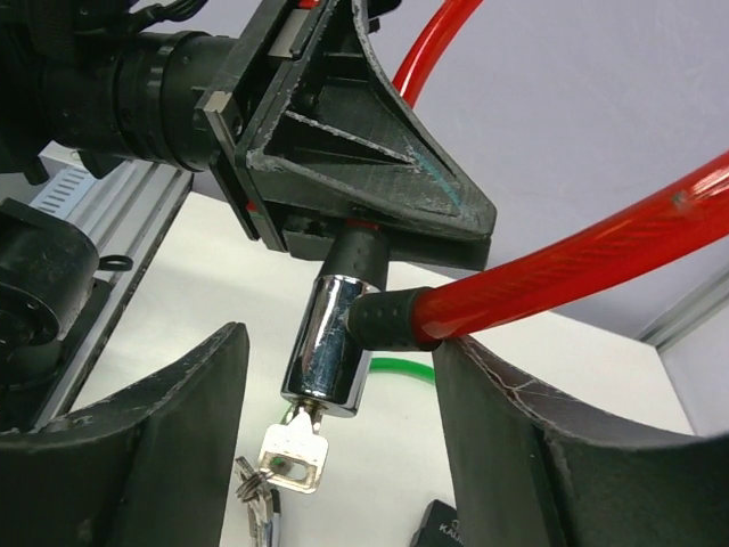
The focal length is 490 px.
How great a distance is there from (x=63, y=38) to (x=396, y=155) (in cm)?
13.8

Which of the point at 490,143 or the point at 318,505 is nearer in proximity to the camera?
the point at 318,505

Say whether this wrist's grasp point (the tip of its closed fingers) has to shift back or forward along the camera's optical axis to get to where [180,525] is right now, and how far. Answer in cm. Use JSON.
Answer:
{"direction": "back", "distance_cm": 6.1}

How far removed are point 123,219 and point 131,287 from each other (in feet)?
0.31

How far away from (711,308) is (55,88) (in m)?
0.80

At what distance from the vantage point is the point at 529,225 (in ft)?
2.14

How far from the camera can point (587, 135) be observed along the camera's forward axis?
560mm

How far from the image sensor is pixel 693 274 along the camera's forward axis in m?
0.69

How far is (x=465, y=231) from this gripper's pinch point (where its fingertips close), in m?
0.05

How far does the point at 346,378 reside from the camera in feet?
0.47

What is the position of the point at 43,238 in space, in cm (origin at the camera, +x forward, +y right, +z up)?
(30.8, -20.7, 2.2)

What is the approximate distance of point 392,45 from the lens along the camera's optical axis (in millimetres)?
503

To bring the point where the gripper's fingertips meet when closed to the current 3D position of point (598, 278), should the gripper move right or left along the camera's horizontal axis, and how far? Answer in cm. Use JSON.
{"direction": "right", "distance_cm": 5.7}

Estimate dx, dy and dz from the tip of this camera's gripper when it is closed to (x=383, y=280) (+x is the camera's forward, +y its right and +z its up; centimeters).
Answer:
(1.4, 1.4, 1.5)

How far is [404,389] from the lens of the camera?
1.693 ft

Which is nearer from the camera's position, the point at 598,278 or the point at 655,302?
the point at 598,278

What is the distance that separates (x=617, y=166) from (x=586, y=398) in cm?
28.0

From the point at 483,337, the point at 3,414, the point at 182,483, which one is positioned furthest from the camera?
the point at 483,337

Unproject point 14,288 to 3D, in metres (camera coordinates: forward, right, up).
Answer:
(0.278, -0.205, -0.009)

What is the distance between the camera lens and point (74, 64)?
0.20 meters

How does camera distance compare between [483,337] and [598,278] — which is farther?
[483,337]

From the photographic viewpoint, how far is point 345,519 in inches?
15.87

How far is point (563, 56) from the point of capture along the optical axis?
1.647ft

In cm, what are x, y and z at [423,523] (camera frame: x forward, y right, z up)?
(40.6, 4.8, -20.6)

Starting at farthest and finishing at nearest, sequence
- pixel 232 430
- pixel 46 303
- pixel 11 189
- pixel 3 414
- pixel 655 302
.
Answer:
pixel 655 302 > pixel 11 189 > pixel 3 414 > pixel 46 303 > pixel 232 430

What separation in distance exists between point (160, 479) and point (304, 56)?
0.498 feet

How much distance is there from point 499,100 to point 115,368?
0.47 meters
